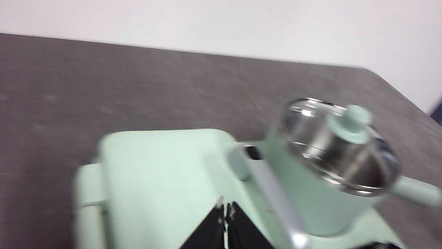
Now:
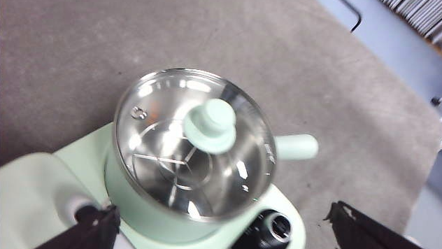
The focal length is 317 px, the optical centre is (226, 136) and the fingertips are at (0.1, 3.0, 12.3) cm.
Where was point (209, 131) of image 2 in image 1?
[349, 124]
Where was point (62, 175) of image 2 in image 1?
[231, 142]
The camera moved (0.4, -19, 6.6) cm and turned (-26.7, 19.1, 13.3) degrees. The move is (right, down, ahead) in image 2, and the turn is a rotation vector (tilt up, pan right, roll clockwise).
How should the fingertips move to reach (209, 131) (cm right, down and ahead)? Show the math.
Same point in image 1: (349, 124)
Lens distortion: small
Without the rotation = (349, 124) rotated by (26.7, -19.1, -13.3) degrees = (221, -51)
Shift in y = -51 − 131 = -182 px
Pixels from centre = -51 − 136 = -187 px
Depth = (focal length × move down − pixels from centre × move ahead) ÷ shift = (317 × (-19) − (-187) × 6.6) ÷ (-182) = (-6023 − (-1234.2)) ÷ (-182) = -4788.8 ÷ (-182) = 26.3 cm
Right of the camera = (x − centre x) × depth ÷ focal length = (209 − 226) × 26.3 ÷ 317 = -1.4 cm
Down from the camera = (y − centre y) × depth ÷ focal length = (131 − 136) × 26.3 ÷ 317 = -0.4 cm
Offset = (right, down, depth) − fingertips = (-1.4, -0.4, 26.3) − (0.1, 3.0, 12.3) = (-1.5, -3.4, 14.0) cm
Is that point where the fingertips would close? no
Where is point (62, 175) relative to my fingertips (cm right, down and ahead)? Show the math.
Same point in image 1: (231, 142)
Lens distortion: small
Without the rotation = (231, 142) rotated by (26.7, -19.1, -13.3) degrees = (97, -8)
Shift in y = -8 − 175 = -183 px
Pixels from centre = -8 − 136 = -144 px
Depth = (focal length × move down − pixels from centre × move ahead) ÷ shift = (317 × (-19) − (-144) × 6.6) ÷ (-183) = (-6023 − (-950.4)) ÷ (-183) = -5072.6 ÷ (-183) = 27.7 cm
Right of the camera ≈ -14.2 cm
Down from the camera ≈ 3.3 cm
Offset = (right, down, depth) − fingertips = (-14.2, 3.3, 27.7) − (0.1, 3.0, 12.3) = (-14.3, 0.3, 15.4) cm
Is that point where the fingertips would close? no
